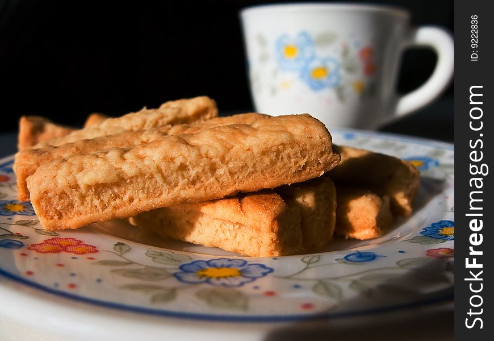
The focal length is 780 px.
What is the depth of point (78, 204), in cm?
23.1
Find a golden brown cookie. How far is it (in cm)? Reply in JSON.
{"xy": [179, 171], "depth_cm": 23.0}
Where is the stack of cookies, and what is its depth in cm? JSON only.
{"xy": [213, 179], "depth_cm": 23.1}
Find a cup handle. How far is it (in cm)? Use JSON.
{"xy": [438, 74], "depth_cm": 37.8}
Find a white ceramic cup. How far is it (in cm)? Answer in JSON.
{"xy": [339, 61], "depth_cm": 36.6}
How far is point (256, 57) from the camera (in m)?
0.38
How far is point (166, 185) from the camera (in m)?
0.23
